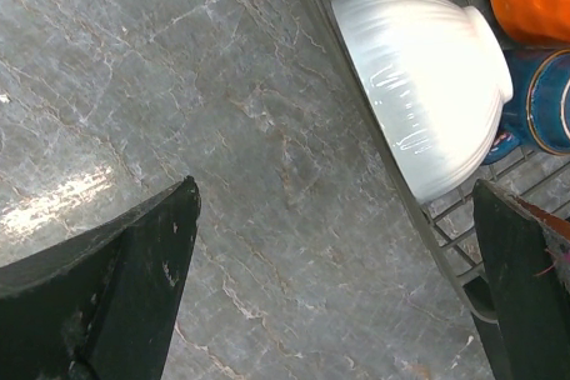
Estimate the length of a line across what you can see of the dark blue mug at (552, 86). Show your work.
Actual size ≈ 6.1 cm
Edge pixels: (552, 50), (554, 154)
Apparent size = √((554 − 552)² + (154 − 50)²) = 104 px
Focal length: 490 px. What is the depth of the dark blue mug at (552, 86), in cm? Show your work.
Distance from the camera = focal length × actual size / apparent size = 490 × 6.1 / 104 = 28.7 cm
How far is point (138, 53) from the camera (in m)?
0.284
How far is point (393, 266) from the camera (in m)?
0.370
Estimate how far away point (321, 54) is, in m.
0.322
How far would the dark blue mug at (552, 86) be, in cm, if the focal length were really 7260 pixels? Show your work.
Distance from the camera = focal length × actual size / apparent size = 7260 × 6.1 / 104 = 425.8 cm
